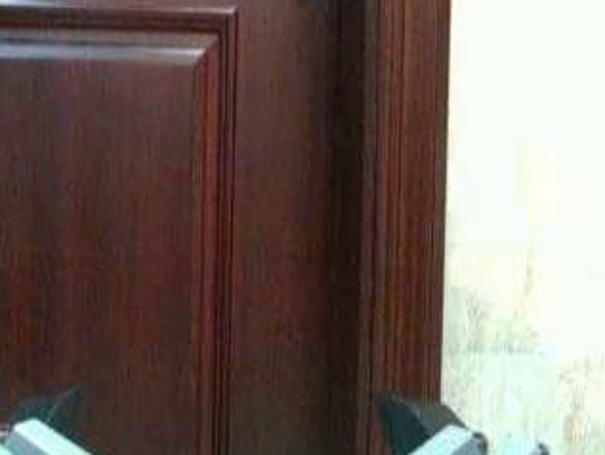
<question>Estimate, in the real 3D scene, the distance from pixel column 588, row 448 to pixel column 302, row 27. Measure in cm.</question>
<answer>Best guess: 43.3 centimeters.</answer>
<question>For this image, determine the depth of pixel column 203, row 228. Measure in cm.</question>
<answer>69.1 centimeters.</answer>
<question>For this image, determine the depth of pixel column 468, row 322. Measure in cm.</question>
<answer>I'd say 64.4 centimeters.</answer>
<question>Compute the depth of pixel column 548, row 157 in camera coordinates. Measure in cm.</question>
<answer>It's about 65.4 centimeters away.</answer>
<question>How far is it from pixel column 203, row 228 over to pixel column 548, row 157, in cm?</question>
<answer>Somewhere around 35.5 centimeters.</answer>
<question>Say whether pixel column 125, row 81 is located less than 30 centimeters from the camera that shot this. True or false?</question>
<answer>false</answer>
